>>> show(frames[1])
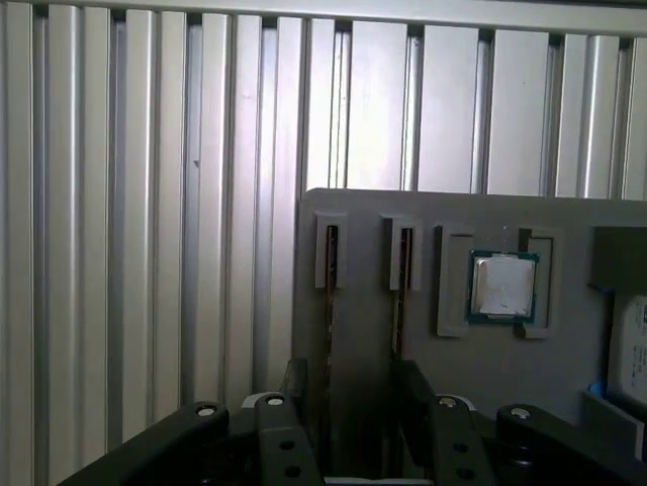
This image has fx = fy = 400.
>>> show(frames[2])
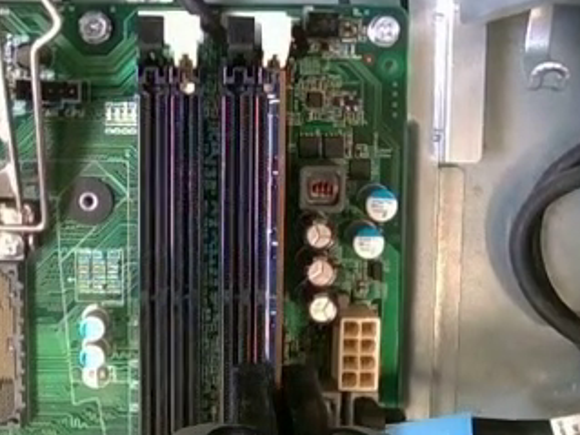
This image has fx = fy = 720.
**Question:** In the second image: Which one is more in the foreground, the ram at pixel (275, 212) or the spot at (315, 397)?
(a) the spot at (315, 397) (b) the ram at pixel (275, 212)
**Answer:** a

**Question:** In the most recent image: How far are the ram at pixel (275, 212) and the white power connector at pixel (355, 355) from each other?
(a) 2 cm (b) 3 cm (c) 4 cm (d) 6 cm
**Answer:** c

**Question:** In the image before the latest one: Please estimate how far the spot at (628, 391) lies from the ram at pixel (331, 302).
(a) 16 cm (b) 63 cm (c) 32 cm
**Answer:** a

